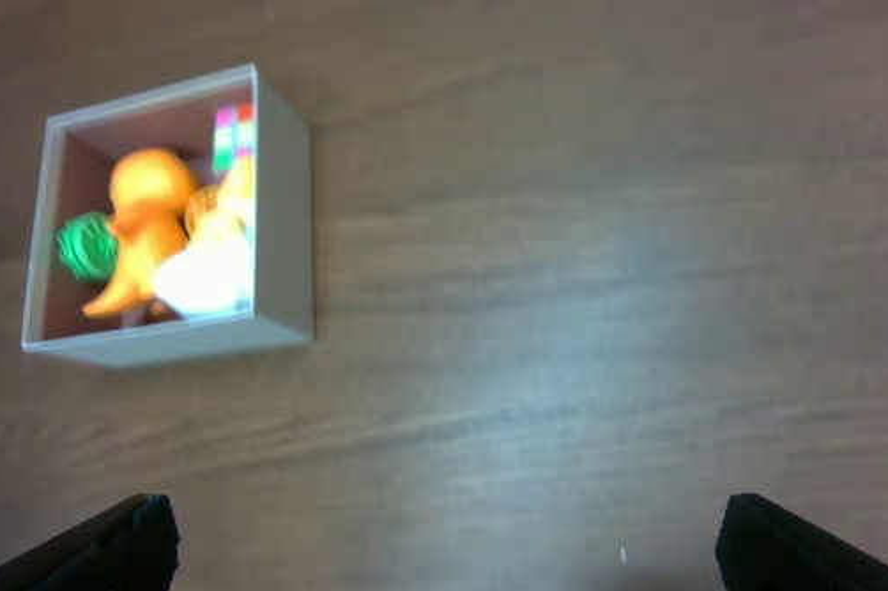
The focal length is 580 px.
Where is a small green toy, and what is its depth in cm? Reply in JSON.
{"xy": [87, 241], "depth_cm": 45.2}
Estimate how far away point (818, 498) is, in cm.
34.5
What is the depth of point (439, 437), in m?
0.414
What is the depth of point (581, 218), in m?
0.425
